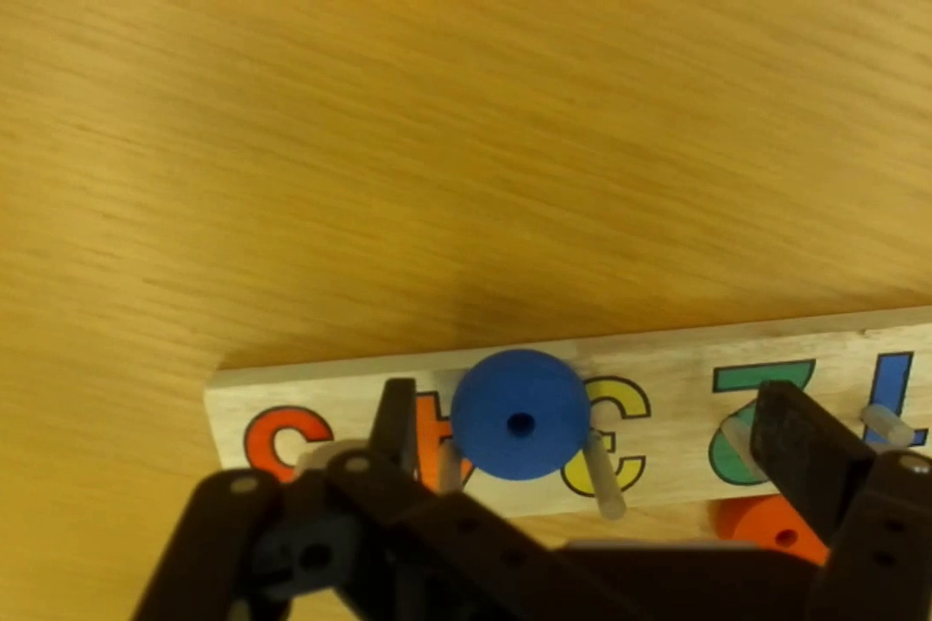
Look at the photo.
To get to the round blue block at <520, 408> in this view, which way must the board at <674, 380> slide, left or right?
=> left
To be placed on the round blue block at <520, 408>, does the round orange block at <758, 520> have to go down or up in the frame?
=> up
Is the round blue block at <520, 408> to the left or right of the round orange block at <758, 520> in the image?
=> left
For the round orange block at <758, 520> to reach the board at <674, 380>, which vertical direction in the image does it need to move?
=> up
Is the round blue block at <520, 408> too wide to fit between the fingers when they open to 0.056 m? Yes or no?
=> no
